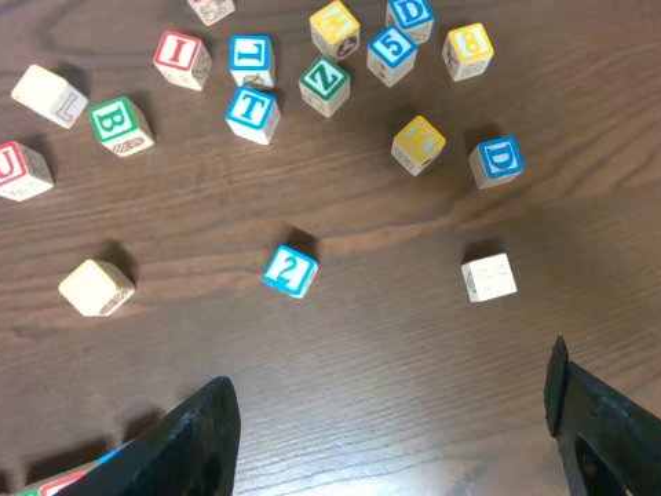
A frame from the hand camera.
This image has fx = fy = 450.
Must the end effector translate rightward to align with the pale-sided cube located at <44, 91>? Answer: no
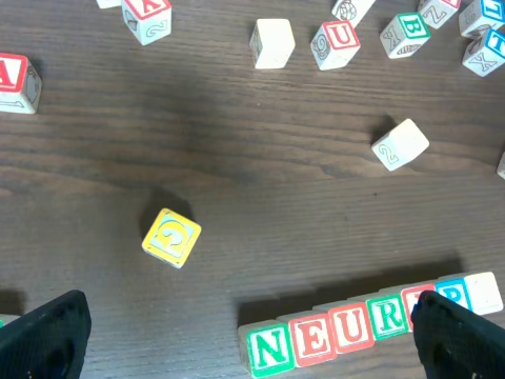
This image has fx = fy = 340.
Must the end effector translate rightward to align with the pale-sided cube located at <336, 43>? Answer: yes
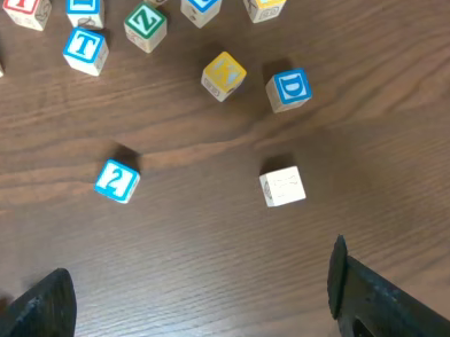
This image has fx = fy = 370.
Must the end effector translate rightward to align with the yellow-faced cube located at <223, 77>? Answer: yes
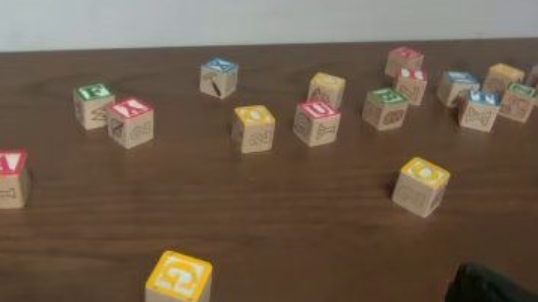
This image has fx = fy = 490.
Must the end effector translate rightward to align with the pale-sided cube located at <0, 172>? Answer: no
